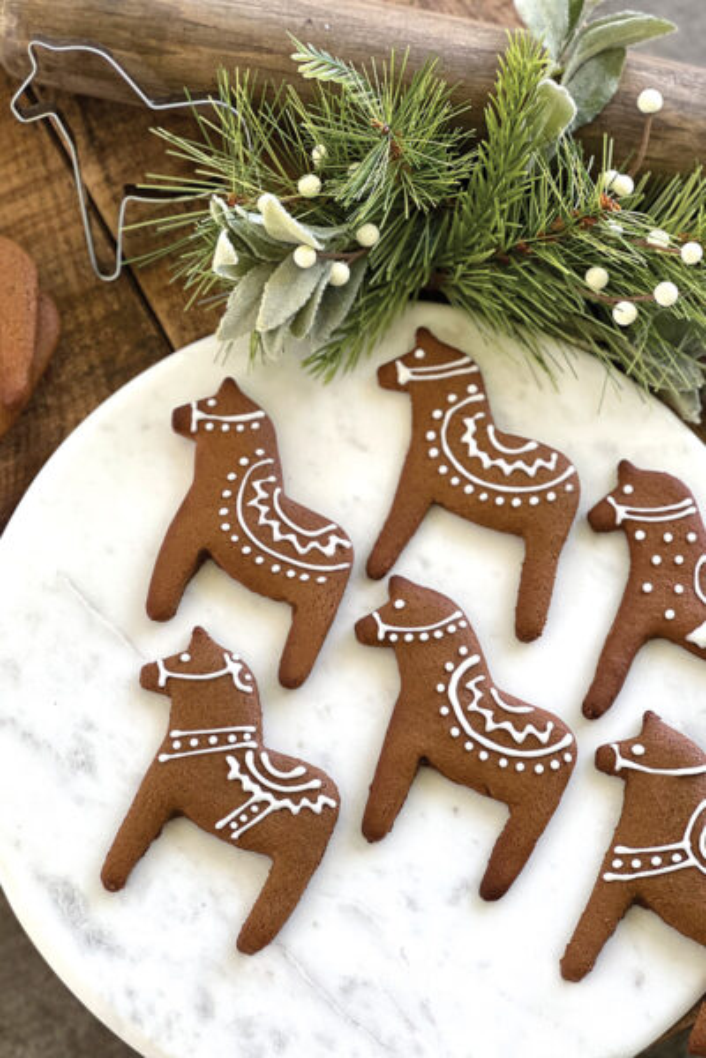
Say the depth of the spot at (588, 616). Give it in centimeters. Return JSON. -> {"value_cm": 61.7}
Find the distance between the lamb's ear leaf @ (337, 304) and the camera. Give it in centimeters. Return JSON. -> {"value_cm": 61.2}
I need to know: is the brown baked cookie @ (228, 783) over 38 centimeters from the camera? Return JSON. -> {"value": true}
The fuzzy grey-green leaf @ (615, 36): less than 130 centimeters from camera? Return JSON. -> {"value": true}
Compute the depth of the spot at (703, 757) in camera coordinates. Give it in centimeters. Return JSON. -> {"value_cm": 59.6}
Camera distance of the spot at (406, 191)? Give it in centimeters. Return JSON. -> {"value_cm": 60.1}
How far is the brown baked cookie @ (228, 783) from the fuzzy grey-green leaf @ (615, 36)? Give it in centimeters. Return JSON. -> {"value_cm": 25.7}
What's the z-distance of the spot at (302, 242) from the camera? Give it in centimeters. Return JSON. -> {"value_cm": 58.6}
